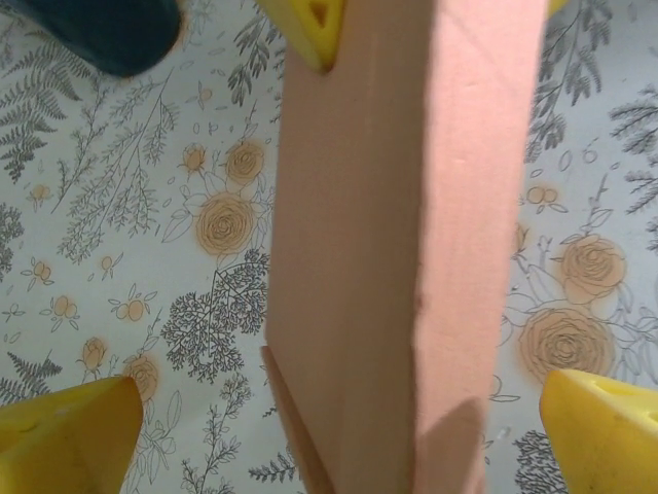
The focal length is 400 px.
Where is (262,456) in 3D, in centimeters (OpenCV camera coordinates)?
(-3.6, 10.8, 20.7)

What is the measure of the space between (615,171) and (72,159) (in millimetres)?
351

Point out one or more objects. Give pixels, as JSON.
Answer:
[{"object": "box", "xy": [401, 257]}]

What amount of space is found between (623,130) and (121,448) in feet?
0.800

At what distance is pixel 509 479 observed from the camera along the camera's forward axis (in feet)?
0.576

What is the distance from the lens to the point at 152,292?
0.819ft

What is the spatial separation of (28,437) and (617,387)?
11.0 centimetres

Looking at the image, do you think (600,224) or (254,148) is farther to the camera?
(254,148)

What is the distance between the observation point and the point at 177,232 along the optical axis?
25.6 cm

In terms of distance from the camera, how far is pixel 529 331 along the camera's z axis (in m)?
0.188

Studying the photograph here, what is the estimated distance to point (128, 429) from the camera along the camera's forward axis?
0.295ft

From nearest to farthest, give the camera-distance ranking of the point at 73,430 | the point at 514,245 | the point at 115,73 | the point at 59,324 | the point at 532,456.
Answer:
1. the point at 73,430
2. the point at 532,456
3. the point at 514,245
4. the point at 59,324
5. the point at 115,73

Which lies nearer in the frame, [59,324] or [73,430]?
[73,430]

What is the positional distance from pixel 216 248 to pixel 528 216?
176mm

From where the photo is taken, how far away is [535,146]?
20.8cm

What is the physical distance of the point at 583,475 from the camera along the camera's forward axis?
79mm

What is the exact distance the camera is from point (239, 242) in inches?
9.51

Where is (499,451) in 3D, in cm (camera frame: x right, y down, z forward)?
(7.5, 9.2, 17.9)
